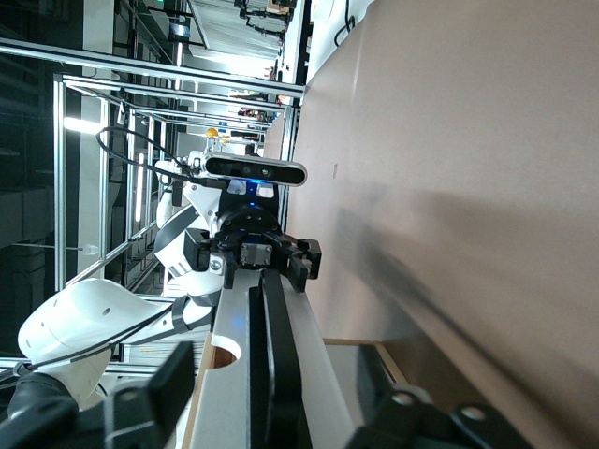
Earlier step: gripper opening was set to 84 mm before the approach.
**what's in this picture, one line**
A sideways wrist-camera view of a white robot arm with a black gripper at a pale, wood-edged box-like object beside a brownish tabletop.

**Is point x=441, y=158 at less than 46 cm from the camera?**
Yes.

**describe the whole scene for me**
The view is turned sideways, with a plain brownish tabletop filling the right side. A white robot arm with a black gripper and a wrist camera is at a pale box-like object with wooden edges and a rounded cutout. Metal framing and bright lights are in the background.

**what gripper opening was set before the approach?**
84 mm

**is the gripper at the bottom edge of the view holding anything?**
Nothing clearly held, jaws look open

